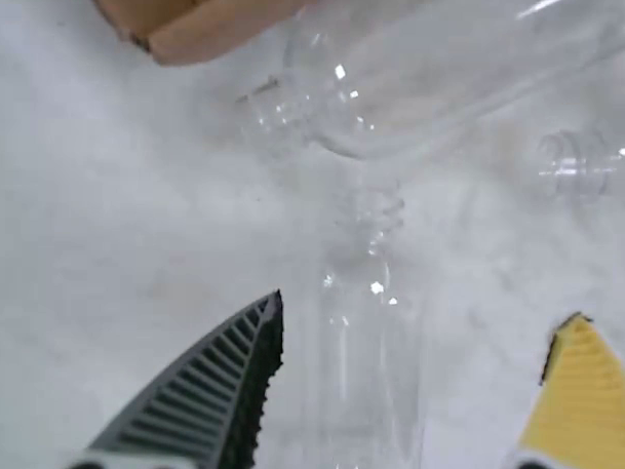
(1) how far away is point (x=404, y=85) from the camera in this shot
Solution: 139 mm
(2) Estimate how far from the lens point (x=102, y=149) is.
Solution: 154 mm
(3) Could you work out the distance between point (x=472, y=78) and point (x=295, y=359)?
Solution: 116 mm
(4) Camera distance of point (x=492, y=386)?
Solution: 176 mm
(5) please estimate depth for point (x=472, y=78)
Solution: 138 mm
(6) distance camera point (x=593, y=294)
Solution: 160 mm
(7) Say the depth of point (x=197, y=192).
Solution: 156 mm
